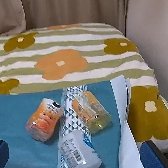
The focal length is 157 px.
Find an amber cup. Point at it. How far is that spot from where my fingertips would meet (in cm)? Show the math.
Where the fingertips would meet: at (74, 140), depth ≈ 12.9 cm
Amber cup: at (92, 112), depth ≈ 31.8 cm
Ahead = object depth - fingertip depth = 31.8 - 12.9 = 18.9 cm
Right of the fingertips ≈ 3.8 cm
Down from the fingertips ≈ -0.5 cm
Total distance = sqrt(ahead^2 + right^2 + down^2) = sqrt(18.9^2 + 3.8^2 + (-0.5)^2) = 19.3 cm
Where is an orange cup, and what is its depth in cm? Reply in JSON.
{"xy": [43, 119], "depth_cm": 31.3}
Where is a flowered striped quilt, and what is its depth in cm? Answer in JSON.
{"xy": [31, 59], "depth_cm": 90.4}
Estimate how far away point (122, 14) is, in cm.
121.8
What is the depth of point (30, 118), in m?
0.322
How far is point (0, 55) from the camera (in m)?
0.995
